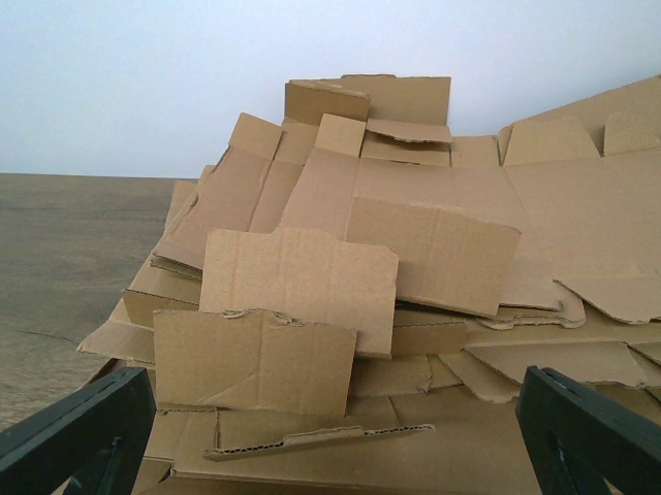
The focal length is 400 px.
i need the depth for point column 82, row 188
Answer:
I'd estimate 18.9 in.
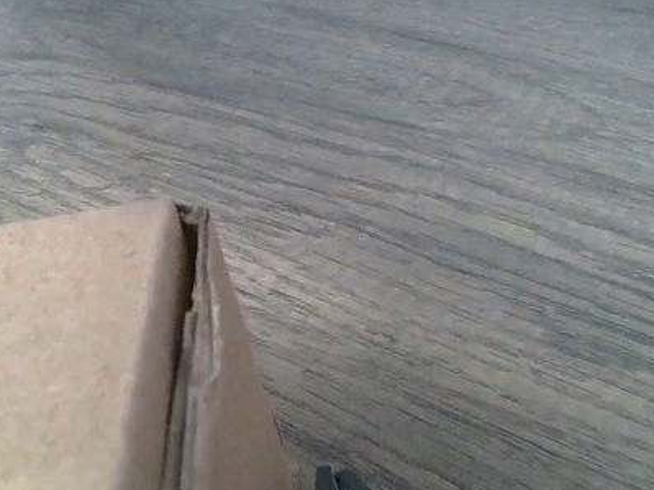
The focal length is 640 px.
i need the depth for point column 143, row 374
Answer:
I'd estimate 2.1 in.
